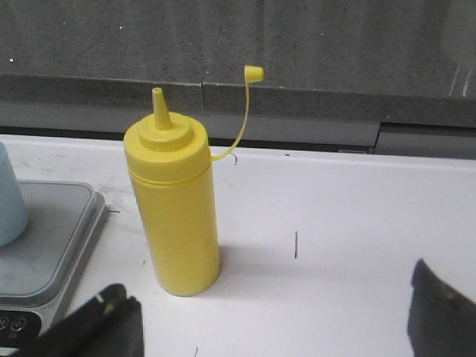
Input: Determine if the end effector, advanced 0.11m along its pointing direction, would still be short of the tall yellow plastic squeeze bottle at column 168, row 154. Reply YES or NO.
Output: YES
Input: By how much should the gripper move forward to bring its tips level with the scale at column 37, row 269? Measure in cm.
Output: 22.7cm in the pointing direction.
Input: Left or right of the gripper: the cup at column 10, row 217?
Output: The cup at column 10, row 217? left.
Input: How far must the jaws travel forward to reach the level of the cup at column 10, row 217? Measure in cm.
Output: 24.5cm forward.
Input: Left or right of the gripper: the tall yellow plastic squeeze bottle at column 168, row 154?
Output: It's left for the tall yellow plastic squeeze bottle at column 168, row 154.
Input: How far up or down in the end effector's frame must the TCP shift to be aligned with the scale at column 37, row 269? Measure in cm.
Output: The gripper's vertical error to the scale at column 37, row 269, expressed in its own frame, is 12.0cm down.
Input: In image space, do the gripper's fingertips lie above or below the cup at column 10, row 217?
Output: In the frame, the gripper's fingertips are below the cup at column 10, row 217.
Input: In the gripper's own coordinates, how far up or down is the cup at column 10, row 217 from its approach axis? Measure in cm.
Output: For the arm to point straight at the cup at column 10, row 217, its up/down shift in the tool frame is 7.9cm down.
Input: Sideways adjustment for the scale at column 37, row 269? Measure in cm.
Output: Close to 20.3cm to the left.
